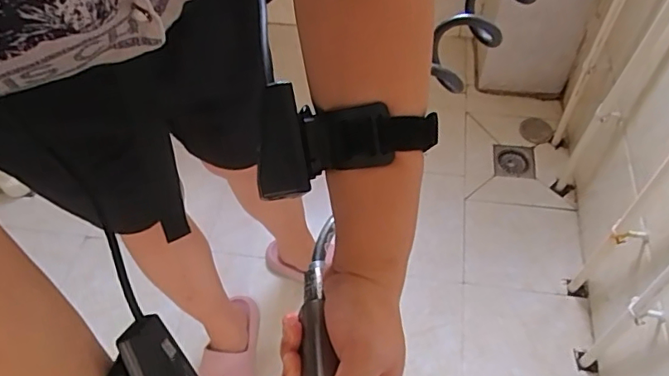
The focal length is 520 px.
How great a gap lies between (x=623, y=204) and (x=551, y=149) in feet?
1.289

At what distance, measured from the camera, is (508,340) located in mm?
1082

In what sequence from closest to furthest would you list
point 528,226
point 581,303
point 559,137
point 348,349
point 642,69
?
point 348,349 → point 642,69 → point 581,303 → point 528,226 → point 559,137

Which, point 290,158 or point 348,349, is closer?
point 348,349

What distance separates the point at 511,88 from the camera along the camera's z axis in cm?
149.0

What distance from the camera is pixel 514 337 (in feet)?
3.558

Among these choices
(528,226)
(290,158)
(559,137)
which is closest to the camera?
(290,158)

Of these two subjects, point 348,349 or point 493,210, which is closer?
point 348,349

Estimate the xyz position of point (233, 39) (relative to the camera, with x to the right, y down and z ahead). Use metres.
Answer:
(-0.108, -0.159, 0.557)

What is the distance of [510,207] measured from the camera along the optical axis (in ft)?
4.201

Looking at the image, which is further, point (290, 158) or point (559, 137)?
point (559, 137)

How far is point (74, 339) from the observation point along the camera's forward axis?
0.977 ft

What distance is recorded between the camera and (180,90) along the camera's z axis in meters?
0.551

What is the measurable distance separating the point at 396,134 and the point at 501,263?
38.41 inches

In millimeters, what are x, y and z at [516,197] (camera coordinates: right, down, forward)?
(452, 24, 1297)

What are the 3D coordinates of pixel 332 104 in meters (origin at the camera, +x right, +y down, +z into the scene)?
(-0.001, -0.049, 0.309)

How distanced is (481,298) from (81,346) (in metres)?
0.982

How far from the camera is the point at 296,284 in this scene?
1182 mm

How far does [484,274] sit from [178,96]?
2.819 feet

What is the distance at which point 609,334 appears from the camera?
40.57 inches

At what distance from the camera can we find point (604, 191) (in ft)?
3.654

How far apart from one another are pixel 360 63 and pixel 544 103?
1.320 meters

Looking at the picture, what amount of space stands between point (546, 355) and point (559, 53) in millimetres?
790
